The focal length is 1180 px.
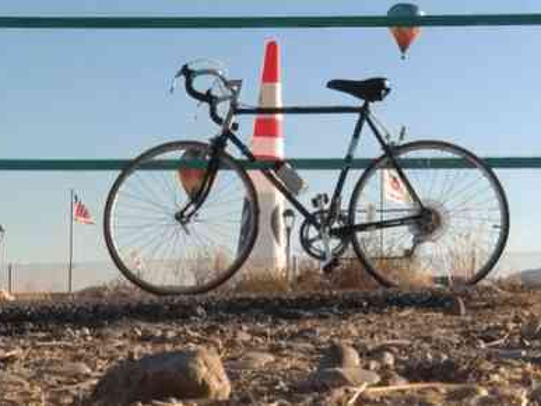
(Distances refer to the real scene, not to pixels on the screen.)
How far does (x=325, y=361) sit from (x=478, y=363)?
0.42 meters

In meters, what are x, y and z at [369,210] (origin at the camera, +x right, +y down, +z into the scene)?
(0.48, 0.04, 5.74)

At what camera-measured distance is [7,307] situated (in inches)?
195

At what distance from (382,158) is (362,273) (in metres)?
0.92

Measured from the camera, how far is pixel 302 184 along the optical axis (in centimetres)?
589

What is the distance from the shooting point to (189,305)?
4.93 metres

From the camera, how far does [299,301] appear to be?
5.02m

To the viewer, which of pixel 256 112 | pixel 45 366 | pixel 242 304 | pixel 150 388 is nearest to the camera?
pixel 150 388

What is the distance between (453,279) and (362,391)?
12.1 feet

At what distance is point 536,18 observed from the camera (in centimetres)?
634

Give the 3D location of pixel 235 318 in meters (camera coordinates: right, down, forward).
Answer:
(-0.14, 0.46, 4.72)

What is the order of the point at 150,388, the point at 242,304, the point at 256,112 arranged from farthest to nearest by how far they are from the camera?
the point at 256,112 > the point at 242,304 > the point at 150,388

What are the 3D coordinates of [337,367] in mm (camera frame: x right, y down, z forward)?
(159, 388, 2787)

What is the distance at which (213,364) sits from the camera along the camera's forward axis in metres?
2.59

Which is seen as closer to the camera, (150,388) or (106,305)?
(150,388)

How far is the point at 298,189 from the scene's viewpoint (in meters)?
5.89

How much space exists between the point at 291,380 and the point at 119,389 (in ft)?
1.39

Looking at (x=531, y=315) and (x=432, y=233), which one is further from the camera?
(x=432, y=233)

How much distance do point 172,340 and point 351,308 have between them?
1.12 metres

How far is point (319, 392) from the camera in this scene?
96.7 inches

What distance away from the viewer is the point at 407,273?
591 cm

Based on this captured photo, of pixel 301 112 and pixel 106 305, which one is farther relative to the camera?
pixel 301 112

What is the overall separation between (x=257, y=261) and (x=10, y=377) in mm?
5151
